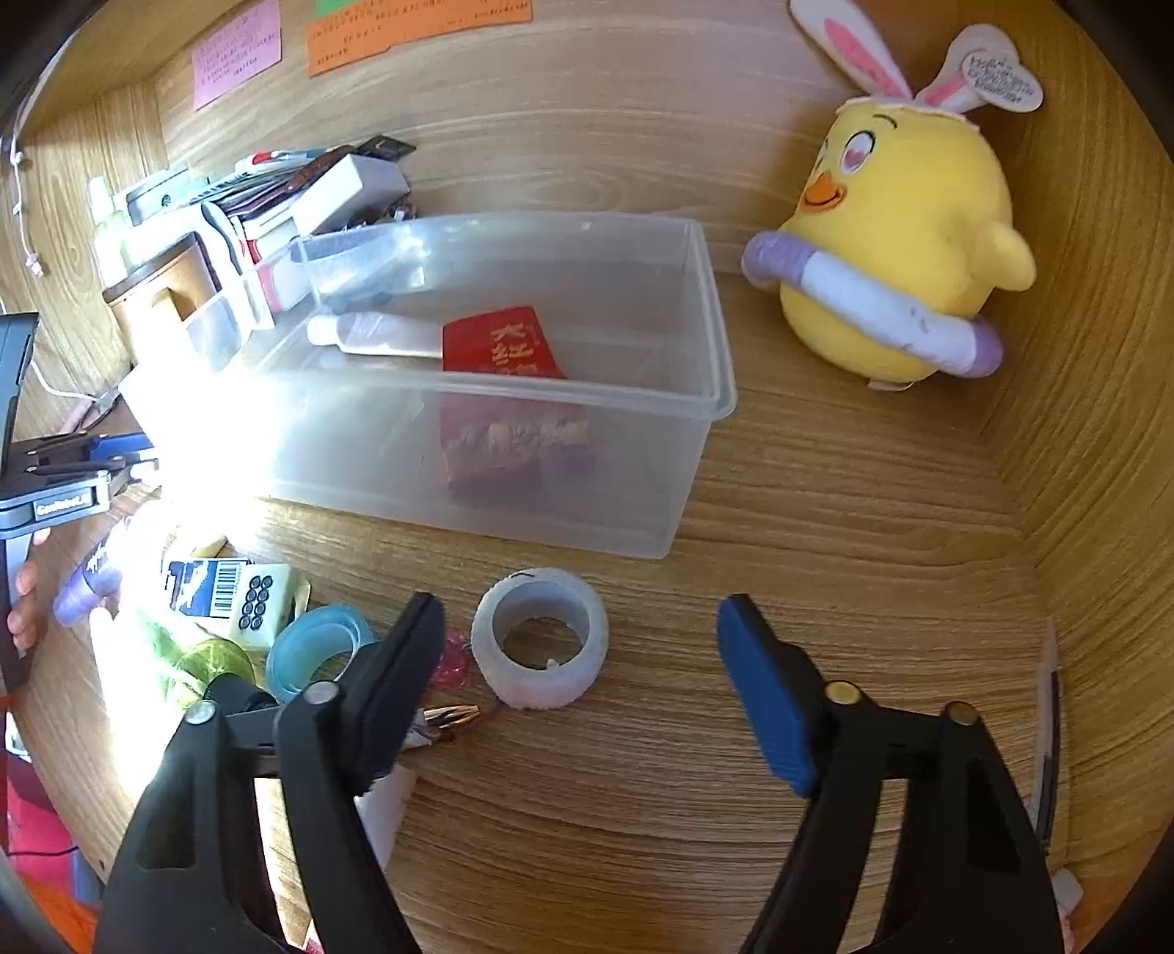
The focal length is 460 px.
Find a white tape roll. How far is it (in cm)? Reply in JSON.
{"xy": [527, 594], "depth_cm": 13.1}
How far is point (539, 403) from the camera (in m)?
0.11
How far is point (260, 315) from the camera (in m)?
0.21
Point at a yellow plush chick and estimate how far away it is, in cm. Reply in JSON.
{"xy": [907, 194], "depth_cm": 13.2}
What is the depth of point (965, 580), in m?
0.14
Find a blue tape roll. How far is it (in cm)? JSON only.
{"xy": [320, 634], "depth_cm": 12.2}
